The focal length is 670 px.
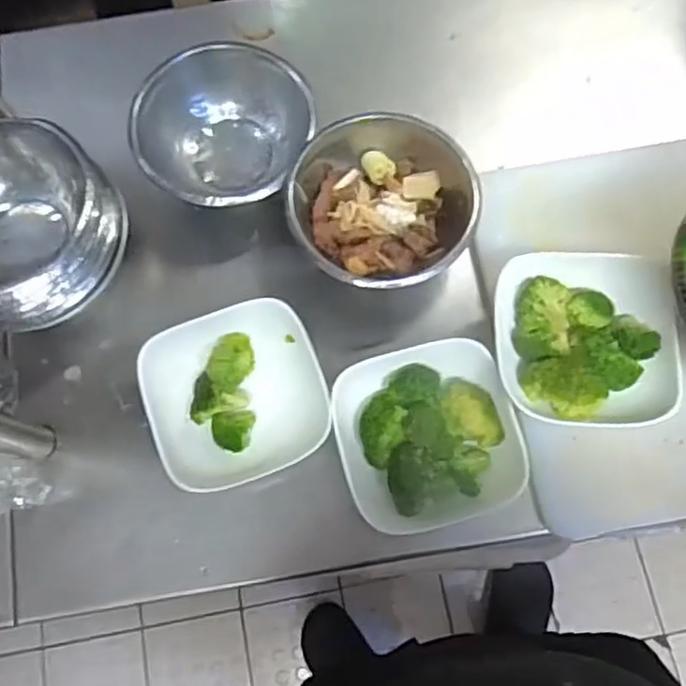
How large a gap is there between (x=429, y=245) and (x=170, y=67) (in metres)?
0.287

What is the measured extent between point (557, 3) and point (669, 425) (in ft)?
1.522

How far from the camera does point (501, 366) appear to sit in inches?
22.01

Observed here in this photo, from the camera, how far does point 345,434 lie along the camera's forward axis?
1.857ft

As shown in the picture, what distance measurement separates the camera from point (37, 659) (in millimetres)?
1277

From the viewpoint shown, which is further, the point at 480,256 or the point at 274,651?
the point at 274,651

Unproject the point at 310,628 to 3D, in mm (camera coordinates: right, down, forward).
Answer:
(-63, 553, 1298)

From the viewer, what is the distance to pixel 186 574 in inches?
22.81

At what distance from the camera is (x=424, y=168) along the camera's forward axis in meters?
0.650

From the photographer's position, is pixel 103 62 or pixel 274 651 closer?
pixel 103 62

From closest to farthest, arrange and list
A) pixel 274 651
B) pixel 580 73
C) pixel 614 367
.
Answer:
1. pixel 614 367
2. pixel 580 73
3. pixel 274 651

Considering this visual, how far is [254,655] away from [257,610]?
82mm

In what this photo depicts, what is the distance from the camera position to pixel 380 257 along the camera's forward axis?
619 millimetres

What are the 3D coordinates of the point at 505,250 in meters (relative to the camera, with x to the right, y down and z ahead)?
(0.155, -0.088, 0.637)

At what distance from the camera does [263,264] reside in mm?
654

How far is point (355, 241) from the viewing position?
618 mm

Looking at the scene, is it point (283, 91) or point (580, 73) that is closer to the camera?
point (283, 91)

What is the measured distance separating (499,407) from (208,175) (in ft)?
1.188

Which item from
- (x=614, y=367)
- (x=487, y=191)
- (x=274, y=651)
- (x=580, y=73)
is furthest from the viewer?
(x=274, y=651)

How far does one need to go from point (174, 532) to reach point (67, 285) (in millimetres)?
231

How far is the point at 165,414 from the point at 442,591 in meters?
0.933

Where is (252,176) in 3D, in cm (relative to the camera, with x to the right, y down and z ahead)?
(-9.0, -16.6, 66.7)

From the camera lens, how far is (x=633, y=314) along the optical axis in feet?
1.951
